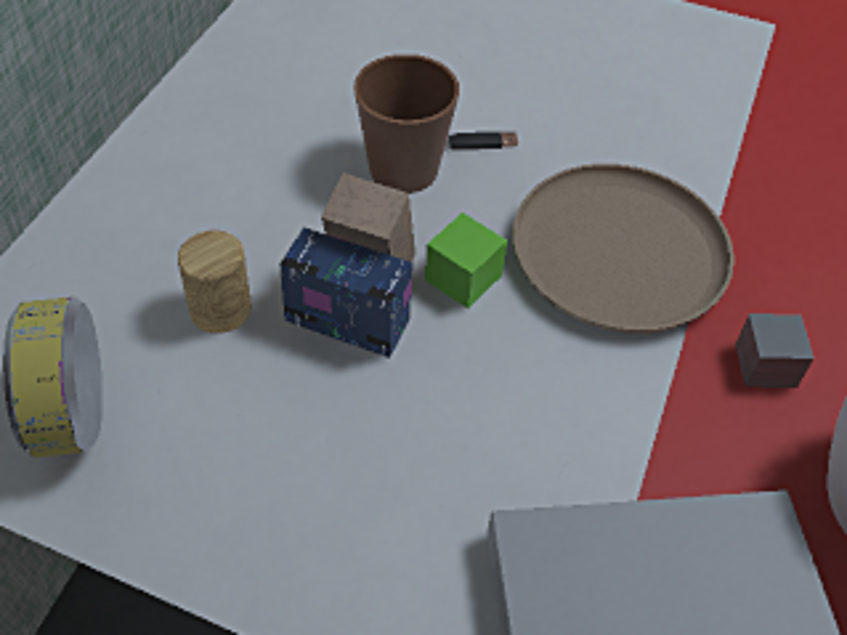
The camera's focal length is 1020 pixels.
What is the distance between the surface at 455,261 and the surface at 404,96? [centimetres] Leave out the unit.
14.8
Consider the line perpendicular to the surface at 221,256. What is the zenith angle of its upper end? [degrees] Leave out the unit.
1
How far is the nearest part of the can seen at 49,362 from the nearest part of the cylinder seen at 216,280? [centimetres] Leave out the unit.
5.6
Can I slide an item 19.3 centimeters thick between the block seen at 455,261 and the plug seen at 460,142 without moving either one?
no
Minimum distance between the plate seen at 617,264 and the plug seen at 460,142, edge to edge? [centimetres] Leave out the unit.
4.7
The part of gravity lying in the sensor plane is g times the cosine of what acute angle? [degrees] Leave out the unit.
53
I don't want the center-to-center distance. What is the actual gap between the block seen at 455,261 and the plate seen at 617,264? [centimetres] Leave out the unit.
1.0
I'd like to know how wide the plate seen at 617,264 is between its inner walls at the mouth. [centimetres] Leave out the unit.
14.0
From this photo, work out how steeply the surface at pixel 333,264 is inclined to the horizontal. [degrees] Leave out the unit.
1
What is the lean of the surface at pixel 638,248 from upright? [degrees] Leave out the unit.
90
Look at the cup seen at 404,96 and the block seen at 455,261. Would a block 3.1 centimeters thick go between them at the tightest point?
yes
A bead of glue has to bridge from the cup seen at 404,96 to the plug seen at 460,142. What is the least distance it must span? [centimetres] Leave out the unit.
1.4
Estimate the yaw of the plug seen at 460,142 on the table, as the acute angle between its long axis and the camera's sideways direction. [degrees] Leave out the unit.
6
